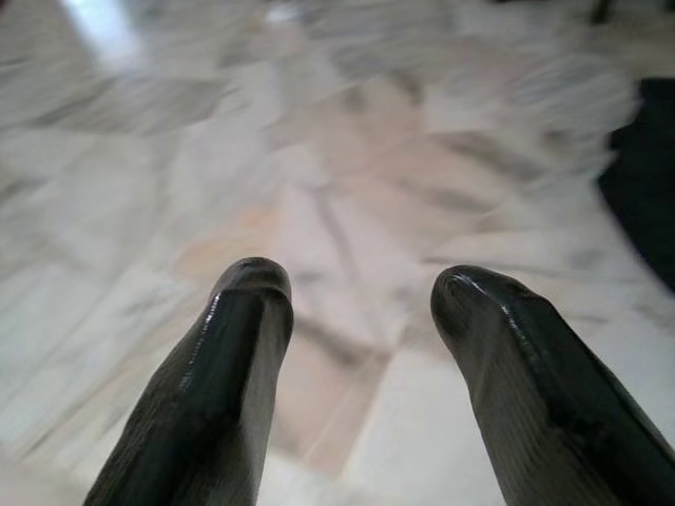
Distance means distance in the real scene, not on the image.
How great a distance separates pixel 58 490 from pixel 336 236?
728 millimetres

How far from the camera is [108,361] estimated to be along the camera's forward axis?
0.88m

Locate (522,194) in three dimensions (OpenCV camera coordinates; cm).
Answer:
(42.4, -14.3, 100.9)

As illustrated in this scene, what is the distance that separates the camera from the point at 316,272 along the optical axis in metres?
0.95

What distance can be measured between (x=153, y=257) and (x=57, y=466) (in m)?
0.45

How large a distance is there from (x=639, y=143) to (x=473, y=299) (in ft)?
3.23

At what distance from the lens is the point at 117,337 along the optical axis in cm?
90.5

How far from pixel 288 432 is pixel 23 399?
0.55 metres

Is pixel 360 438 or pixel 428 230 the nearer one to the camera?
pixel 360 438

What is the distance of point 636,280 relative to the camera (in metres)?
0.87

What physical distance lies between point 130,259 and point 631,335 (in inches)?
42.49

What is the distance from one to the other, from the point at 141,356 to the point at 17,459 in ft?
0.92

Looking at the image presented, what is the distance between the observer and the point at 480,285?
0.08 metres

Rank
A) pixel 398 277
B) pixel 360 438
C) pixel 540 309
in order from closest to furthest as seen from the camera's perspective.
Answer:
pixel 540 309
pixel 360 438
pixel 398 277

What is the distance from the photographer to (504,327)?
7.2 cm

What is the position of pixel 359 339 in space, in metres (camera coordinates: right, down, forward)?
(0.035, 0.169, 0.863)

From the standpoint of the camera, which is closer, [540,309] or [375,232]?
[540,309]

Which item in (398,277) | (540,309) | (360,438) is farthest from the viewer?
(398,277)

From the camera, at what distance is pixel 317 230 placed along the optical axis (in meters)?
1.02

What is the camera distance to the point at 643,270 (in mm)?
883

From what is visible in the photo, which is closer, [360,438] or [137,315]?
[360,438]

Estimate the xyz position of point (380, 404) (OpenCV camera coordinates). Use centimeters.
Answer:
(7.1, 27.4, 79.6)

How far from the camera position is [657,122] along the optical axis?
2.612 ft
